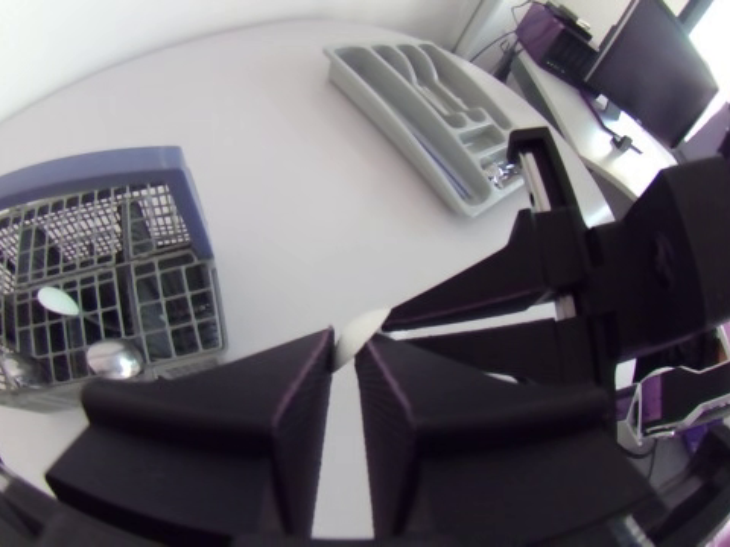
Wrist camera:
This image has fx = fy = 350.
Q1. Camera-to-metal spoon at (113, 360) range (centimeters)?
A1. 15.5

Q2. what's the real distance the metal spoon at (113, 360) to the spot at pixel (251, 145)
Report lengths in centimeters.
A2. 33.4

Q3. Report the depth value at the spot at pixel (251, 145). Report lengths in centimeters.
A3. 40.7

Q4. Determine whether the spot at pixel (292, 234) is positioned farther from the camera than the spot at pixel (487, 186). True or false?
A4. false

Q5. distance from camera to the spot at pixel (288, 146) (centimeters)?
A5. 42.4

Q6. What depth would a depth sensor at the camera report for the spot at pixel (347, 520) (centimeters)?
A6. 26.4

